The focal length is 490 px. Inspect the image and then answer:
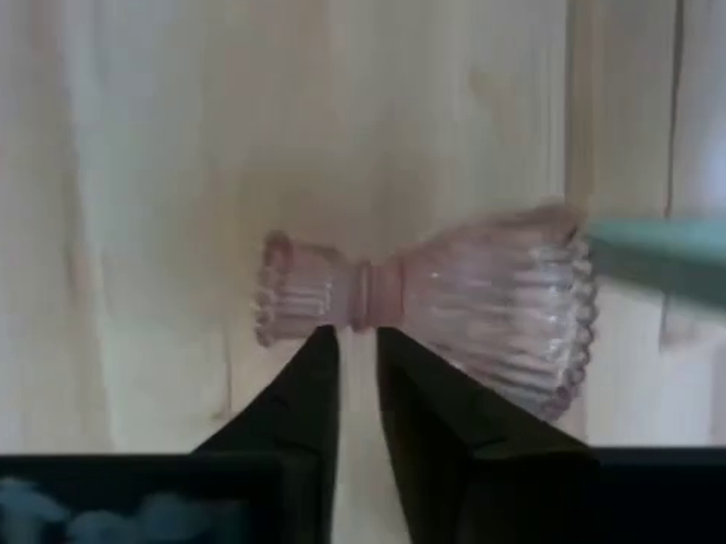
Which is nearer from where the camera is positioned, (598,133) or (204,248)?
(204,248)

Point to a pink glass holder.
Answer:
[443,295]

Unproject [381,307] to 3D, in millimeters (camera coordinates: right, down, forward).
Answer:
(6, 12, 173)

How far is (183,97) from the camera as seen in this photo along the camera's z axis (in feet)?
0.538

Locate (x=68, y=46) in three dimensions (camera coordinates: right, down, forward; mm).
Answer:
(-98, -76, 155)

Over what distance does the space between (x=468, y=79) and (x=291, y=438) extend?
15.8 cm

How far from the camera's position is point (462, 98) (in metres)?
0.181

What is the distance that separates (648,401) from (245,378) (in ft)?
0.546

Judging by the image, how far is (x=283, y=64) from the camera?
16.8 centimetres

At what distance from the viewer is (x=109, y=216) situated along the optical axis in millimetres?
165

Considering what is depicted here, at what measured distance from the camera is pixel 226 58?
0.165m

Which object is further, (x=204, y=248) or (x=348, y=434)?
(x=348, y=434)

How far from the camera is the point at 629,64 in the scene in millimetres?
191

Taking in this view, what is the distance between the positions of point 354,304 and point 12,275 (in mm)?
121

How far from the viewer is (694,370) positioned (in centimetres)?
21.7

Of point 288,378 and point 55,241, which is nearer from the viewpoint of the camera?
point 288,378

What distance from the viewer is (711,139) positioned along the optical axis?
202mm

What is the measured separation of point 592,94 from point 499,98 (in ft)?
0.118
